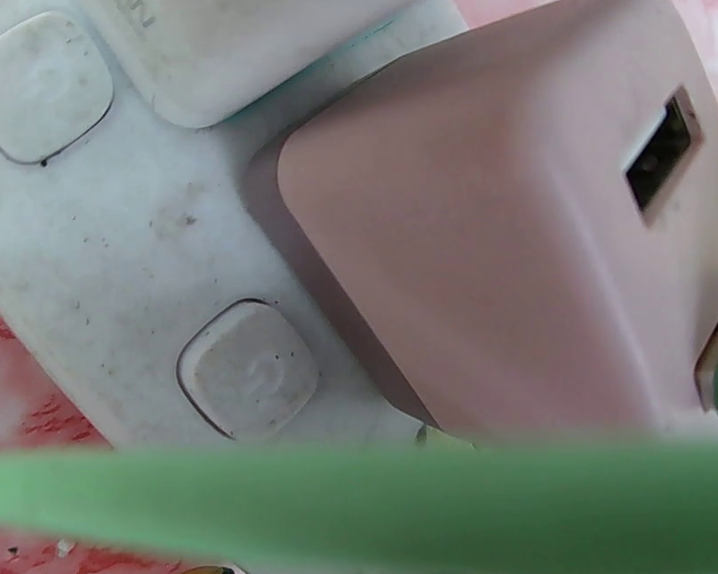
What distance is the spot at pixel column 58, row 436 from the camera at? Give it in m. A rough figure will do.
0.09 m
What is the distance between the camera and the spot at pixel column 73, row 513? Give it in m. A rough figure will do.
0.08 m
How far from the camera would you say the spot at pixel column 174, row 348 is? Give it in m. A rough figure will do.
0.07 m
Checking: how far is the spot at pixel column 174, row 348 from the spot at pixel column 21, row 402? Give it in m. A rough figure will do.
0.04 m
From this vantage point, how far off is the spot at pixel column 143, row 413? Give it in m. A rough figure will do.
0.06 m
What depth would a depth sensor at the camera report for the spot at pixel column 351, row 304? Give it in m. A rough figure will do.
0.07 m
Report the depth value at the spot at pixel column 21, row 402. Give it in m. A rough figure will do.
0.08 m
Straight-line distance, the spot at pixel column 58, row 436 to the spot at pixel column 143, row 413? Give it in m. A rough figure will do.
0.03 m
